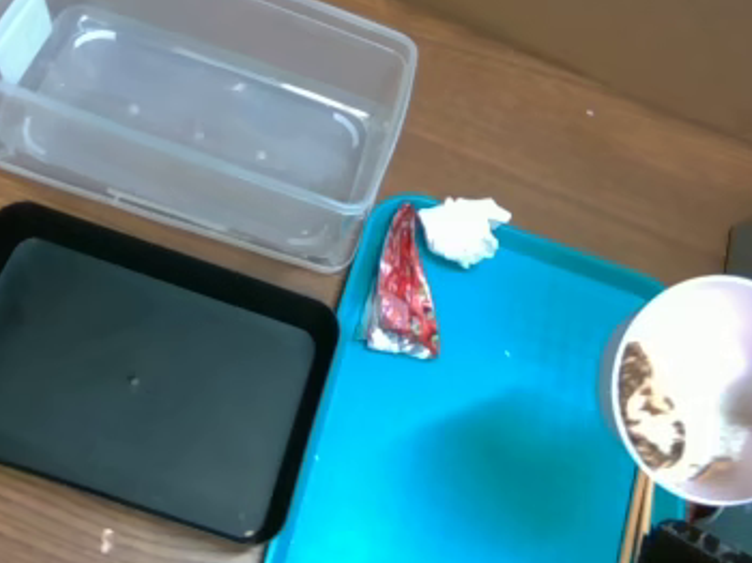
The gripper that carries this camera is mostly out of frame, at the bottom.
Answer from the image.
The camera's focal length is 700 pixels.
Prompt: Tell me the sideways offset of the small pinkish bowl at <720, 327> relative to the end effector.
Response: 25.0 cm right

Prompt: Along the approach direction, how far is the small pinkish bowl at <720, 327> past the fingertips?
Response: 30.1 cm

